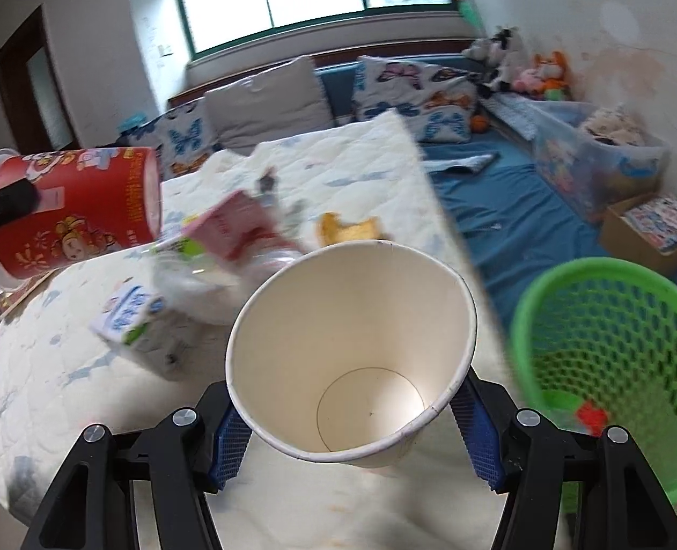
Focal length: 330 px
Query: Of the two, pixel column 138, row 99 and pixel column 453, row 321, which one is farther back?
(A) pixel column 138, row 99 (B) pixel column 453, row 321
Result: A
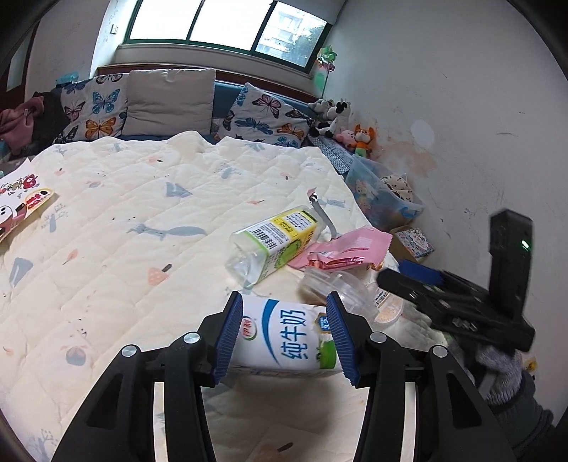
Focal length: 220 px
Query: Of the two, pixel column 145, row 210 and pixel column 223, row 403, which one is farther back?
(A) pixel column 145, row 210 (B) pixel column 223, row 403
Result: A
